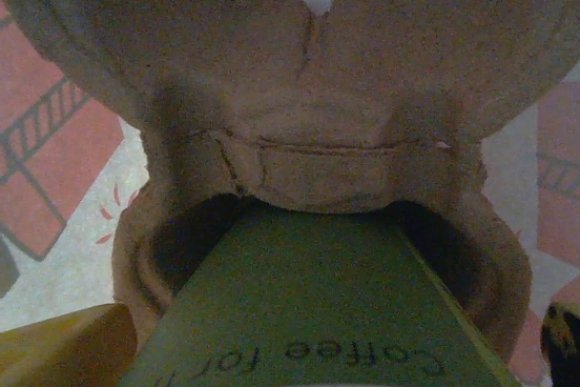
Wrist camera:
how far do I still have to push forward to be even with the brown cardboard carrier
[cm]

4.8 cm.

Does the brown cardboard carrier lie left or right of the jaws?

Left.

How should the TCP move vertically in its camera image, up or down, to point straight at the brown cardboard carrier?

Up.

